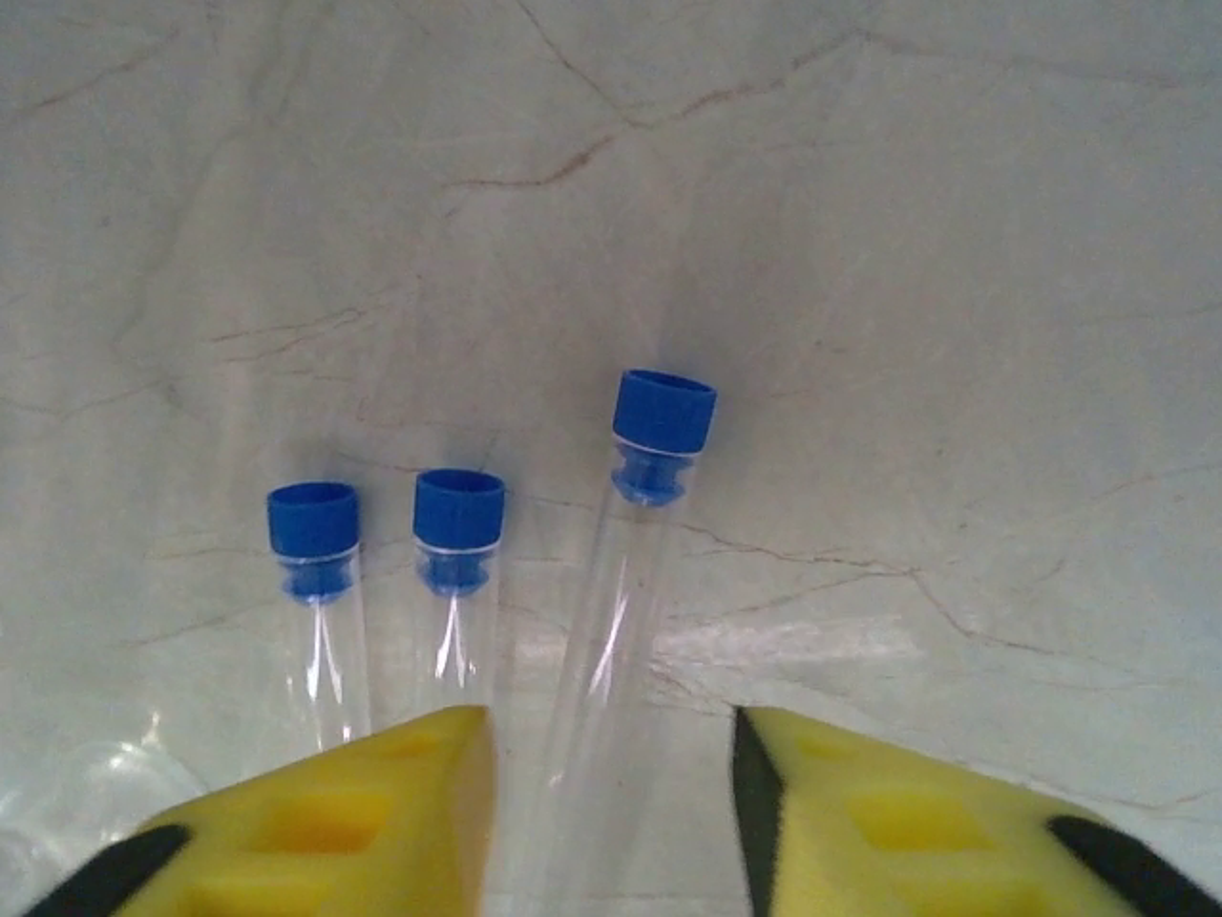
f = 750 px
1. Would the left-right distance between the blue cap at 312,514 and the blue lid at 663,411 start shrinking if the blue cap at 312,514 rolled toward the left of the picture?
no
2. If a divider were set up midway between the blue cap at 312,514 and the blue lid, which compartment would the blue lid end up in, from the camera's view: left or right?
right
